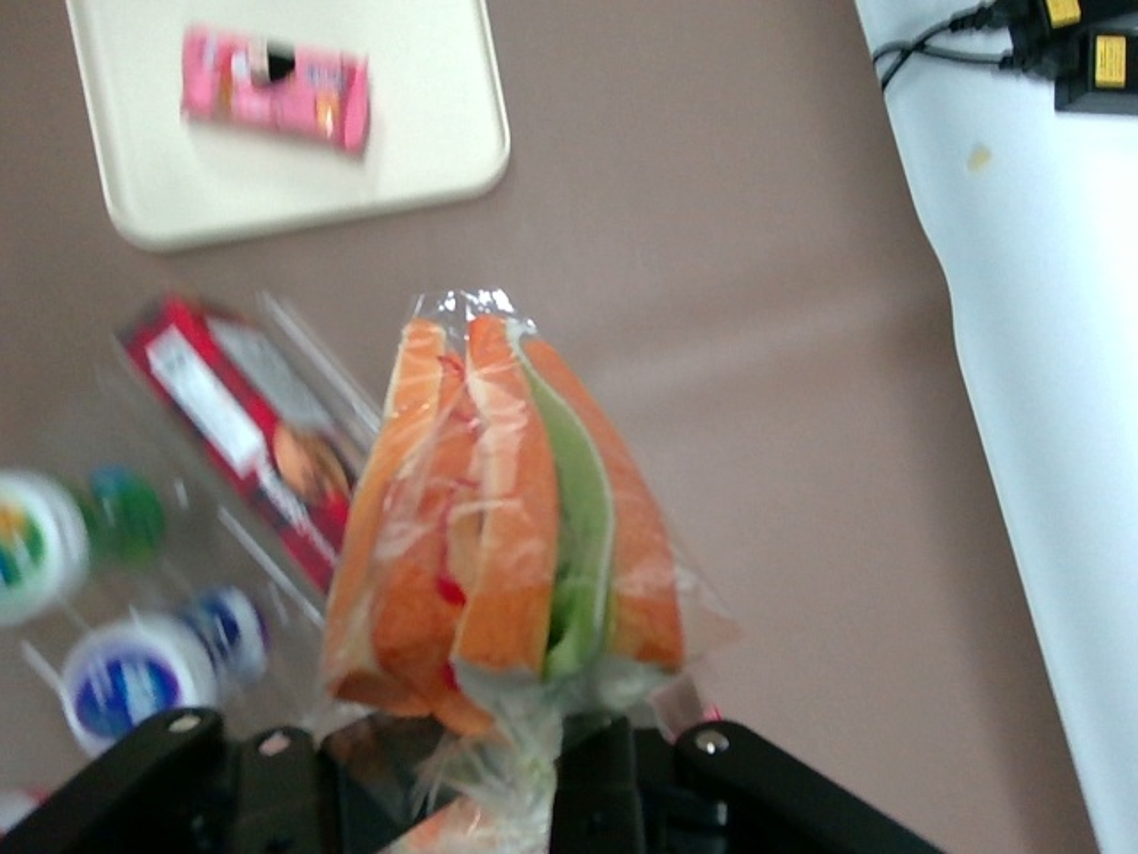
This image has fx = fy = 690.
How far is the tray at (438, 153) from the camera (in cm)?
45.3
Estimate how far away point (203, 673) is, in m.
0.294
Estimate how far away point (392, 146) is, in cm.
45.7
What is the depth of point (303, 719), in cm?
43.5
